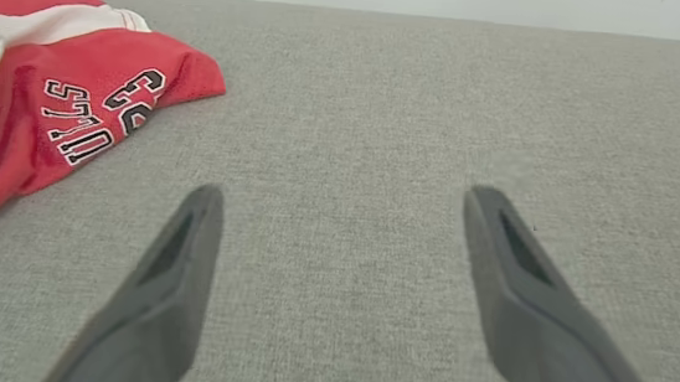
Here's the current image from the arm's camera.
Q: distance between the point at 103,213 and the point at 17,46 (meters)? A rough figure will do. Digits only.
0.11

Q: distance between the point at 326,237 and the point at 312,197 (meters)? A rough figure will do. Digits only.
0.02

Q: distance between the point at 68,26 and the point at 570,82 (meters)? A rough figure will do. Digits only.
0.28

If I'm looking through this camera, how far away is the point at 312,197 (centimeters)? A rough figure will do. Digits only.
25

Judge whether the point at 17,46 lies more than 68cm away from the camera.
No.

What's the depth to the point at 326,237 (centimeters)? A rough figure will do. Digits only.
23

